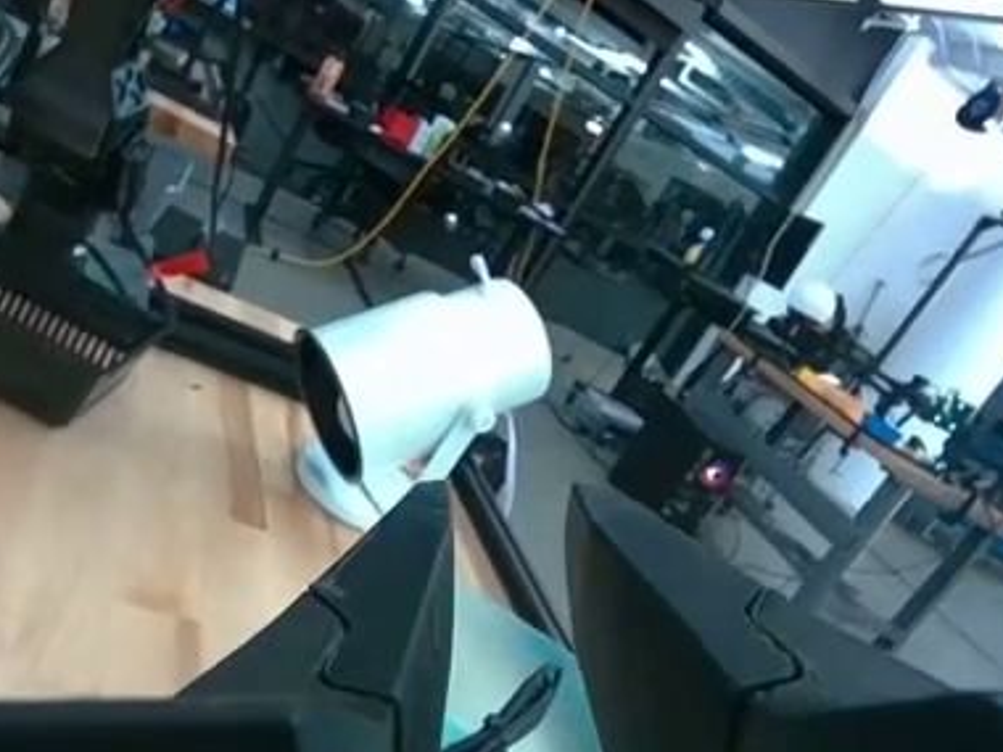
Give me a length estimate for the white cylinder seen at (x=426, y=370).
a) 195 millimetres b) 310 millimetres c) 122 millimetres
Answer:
a)
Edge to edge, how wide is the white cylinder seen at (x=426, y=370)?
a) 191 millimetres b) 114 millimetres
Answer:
b)
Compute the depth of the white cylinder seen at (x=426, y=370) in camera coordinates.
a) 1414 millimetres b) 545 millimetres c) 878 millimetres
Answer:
b)
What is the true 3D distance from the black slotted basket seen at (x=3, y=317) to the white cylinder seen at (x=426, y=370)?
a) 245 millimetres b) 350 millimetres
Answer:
a)
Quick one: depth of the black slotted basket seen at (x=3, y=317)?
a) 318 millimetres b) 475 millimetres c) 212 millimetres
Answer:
b)
